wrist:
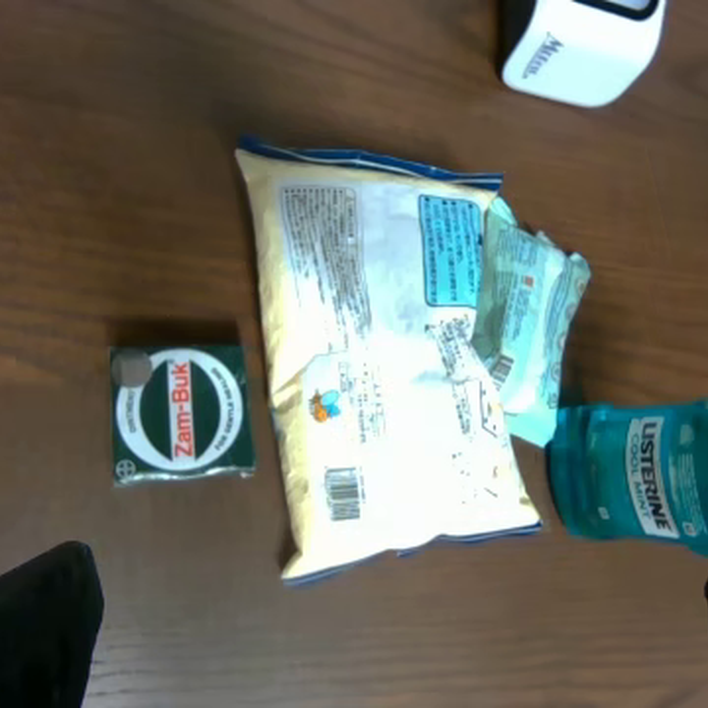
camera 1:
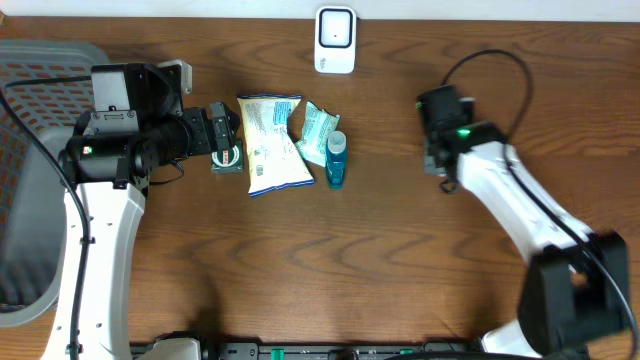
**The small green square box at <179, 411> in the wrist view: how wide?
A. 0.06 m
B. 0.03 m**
A

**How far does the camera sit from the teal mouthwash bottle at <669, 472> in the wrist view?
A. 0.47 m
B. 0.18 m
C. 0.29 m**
C

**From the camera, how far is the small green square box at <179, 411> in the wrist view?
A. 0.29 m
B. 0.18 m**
A

